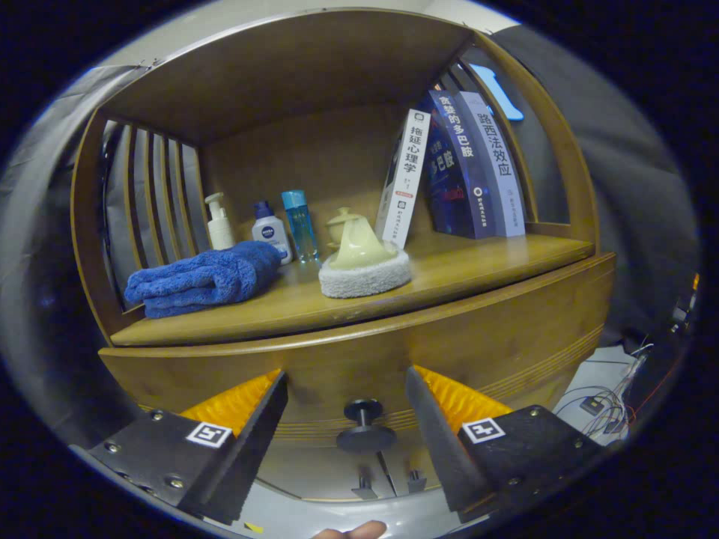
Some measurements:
- i need the depth for the surface at (192, 134)
Use cm.
- 34.6 cm.
- please estimate depth for the surface at (235, 253)
Use cm.
- 22.4 cm.
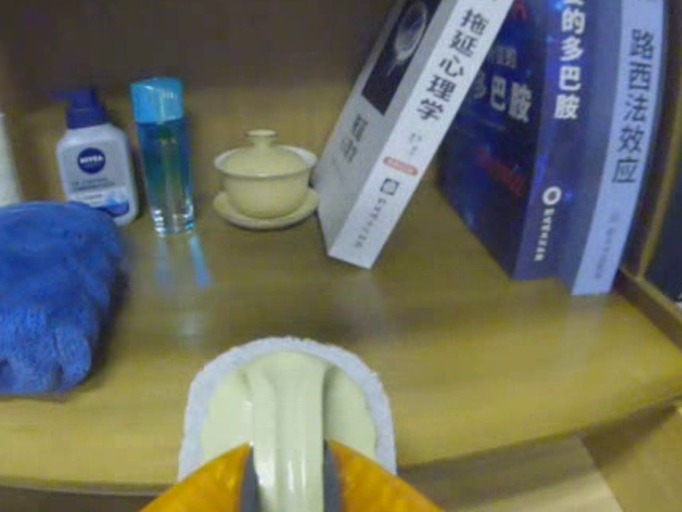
- i need the depth for the surface at (90, 114)
Use cm.
- 37.0 cm.
- please estimate depth for the surface at (211, 18)
Use cm.
- 40.9 cm.
